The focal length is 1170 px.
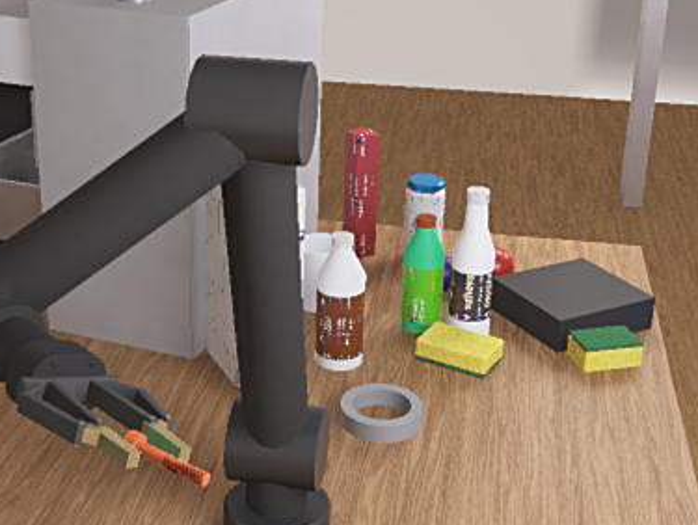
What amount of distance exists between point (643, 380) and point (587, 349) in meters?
0.087

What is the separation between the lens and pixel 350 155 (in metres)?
1.925

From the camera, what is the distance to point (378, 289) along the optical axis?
187.4 cm

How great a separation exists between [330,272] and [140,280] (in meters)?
0.269

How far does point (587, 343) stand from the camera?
1.649 metres

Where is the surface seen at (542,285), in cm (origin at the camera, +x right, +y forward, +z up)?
(29.2, 178.4, -3.5)

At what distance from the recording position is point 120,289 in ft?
5.380

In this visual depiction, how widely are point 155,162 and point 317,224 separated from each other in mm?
1107

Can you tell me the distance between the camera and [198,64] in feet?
3.180

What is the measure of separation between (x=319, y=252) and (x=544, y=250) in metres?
0.439

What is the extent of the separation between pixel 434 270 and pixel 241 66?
78.7 cm

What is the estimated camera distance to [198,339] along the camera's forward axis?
1645 millimetres

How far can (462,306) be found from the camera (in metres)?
1.683

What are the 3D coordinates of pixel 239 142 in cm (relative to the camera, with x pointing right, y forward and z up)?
(-9.1, 96.3, 10.0)

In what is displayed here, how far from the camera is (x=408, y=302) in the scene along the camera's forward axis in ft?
5.669

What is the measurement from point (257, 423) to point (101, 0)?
0.653m

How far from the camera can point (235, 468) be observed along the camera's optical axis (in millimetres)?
1229

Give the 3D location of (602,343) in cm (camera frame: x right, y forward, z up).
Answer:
(35.2, 165.1, -11.2)
